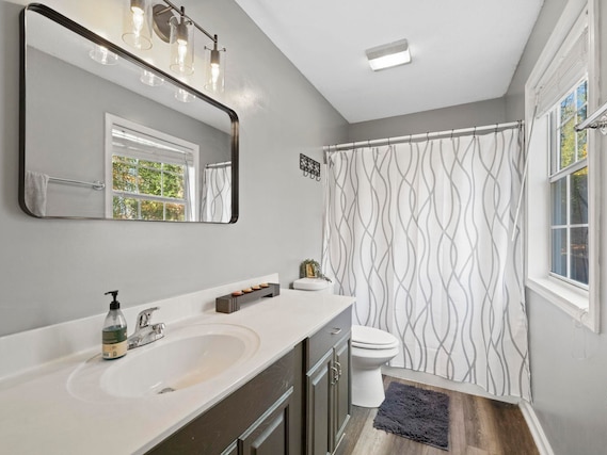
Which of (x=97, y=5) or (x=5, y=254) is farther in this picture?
(x=97, y=5)

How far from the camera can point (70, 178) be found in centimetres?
91

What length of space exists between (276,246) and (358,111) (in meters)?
1.85

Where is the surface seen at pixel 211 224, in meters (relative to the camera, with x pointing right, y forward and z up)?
(-0.45, 1.45, 0.01)

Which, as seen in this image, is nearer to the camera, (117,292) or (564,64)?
(117,292)

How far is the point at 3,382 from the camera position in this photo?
0.74m

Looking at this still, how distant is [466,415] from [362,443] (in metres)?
0.82

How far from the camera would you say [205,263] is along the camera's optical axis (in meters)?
1.42

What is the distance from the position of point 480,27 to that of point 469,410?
252 centimetres

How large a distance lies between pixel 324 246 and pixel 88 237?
2.00 m

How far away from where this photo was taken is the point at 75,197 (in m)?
0.91

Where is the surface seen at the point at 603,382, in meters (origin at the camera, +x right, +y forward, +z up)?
(0.99, 0.99, -0.51)

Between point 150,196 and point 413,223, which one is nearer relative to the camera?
point 150,196

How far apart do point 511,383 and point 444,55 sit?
2.36m

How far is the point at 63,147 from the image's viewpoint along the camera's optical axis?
0.88m

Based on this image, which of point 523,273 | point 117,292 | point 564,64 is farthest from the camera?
point 523,273

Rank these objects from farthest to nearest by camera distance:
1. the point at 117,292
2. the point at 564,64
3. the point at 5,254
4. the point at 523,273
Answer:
the point at 523,273, the point at 564,64, the point at 117,292, the point at 5,254

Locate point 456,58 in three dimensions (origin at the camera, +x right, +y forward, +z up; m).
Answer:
(1.09, 2.14, 1.22)

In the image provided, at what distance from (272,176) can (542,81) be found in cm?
167

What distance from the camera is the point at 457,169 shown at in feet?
7.63

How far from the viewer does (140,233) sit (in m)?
1.12

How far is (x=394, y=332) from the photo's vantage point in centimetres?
249

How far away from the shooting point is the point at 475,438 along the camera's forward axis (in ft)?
5.89
